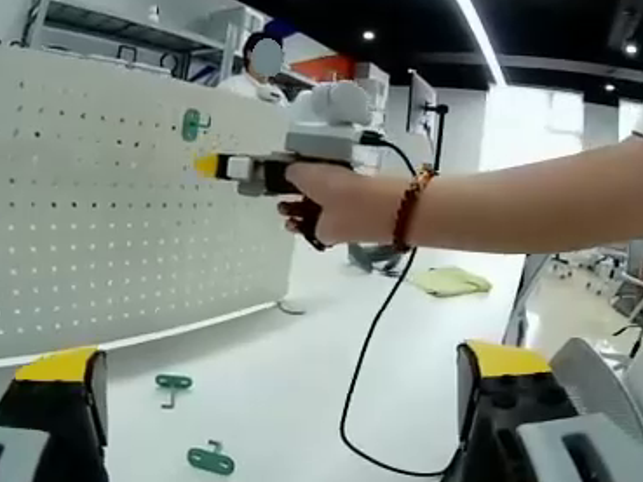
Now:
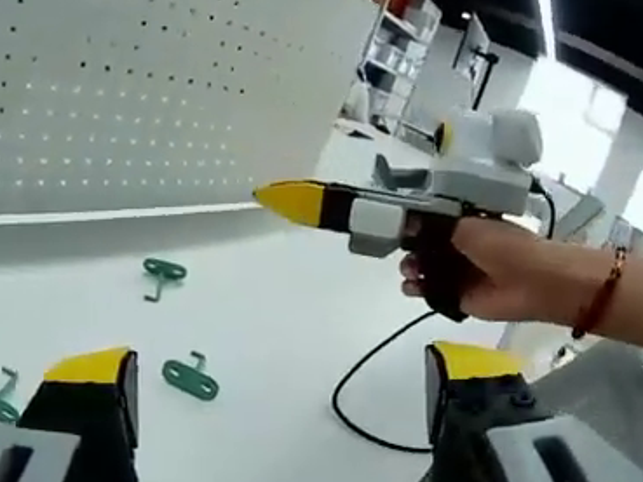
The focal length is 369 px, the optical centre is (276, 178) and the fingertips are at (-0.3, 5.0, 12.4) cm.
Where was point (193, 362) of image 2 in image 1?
[211, 448]
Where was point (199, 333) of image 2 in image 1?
[214, 424]
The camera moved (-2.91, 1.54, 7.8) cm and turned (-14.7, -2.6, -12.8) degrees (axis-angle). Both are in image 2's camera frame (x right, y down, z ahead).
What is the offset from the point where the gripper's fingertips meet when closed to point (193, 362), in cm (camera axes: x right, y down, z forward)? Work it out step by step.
Match in image 1: (211, 448)
Lens distortion: too large to triangulate
Depth by eye: about 26.9 cm
Right of the camera: about -6.7 cm
Down from the camera: about 15.0 cm
Offset = (right, down, depth) - fingertips = (-6.7, 15.0, 26.9) - (-0.3, 5.0, 12.4) = (-6.4, 10.0, 14.5) cm
Is that point where the fingertips would close? no
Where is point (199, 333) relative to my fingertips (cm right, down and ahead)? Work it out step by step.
Match in image 1: (214, 424)
Lens distortion: too large to triangulate
Depth by eye: about 30.4 cm
Right of the camera: about -6.8 cm
Down from the camera: about 13.8 cm
Offset = (right, down, depth) - fingertips = (-6.8, 13.8, 30.4) - (-0.3, 5.0, 12.4) = (-6.5, 8.8, 18.0) cm
Is that point where the fingertips would close? no
